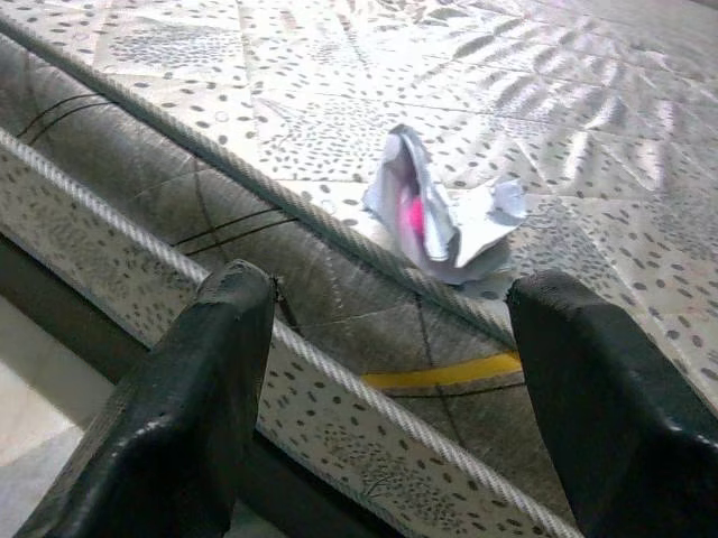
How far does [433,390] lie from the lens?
0.730 feet

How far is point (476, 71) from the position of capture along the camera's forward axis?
1.405 feet

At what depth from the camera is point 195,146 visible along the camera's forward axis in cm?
25.7

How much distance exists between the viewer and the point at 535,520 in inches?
8.58

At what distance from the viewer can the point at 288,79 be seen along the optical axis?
1.087ft

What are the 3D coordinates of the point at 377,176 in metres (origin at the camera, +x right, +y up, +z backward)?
(0.008, 0.041, -0.207)

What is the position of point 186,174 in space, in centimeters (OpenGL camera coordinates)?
(-9.7, 5.2, -25.4)

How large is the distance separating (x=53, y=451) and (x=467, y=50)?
61.5cm

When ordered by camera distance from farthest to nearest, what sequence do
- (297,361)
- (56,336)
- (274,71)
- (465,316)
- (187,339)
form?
(56,336), (274,71), (297,361), (465,316), (187,339)

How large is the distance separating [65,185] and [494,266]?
0.272 meters

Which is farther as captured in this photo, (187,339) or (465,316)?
(465,316)

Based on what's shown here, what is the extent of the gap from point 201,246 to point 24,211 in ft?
0.700

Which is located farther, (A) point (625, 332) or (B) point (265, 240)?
(B) point (265, 240)

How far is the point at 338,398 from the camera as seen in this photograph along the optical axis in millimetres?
255

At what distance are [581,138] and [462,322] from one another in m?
0.254

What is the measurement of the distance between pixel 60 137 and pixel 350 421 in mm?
252

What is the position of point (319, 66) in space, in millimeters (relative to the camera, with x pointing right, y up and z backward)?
(-33, 158, -358)

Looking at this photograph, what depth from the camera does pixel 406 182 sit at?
218 mm

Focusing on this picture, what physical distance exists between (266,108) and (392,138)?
0.375 feet

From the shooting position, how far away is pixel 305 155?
0.889 feet

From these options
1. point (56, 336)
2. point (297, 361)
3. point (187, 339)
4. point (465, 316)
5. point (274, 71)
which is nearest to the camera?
point (187, 339)

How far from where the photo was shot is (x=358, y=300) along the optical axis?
22.8 centimetres

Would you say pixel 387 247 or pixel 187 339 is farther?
pixel 387 247
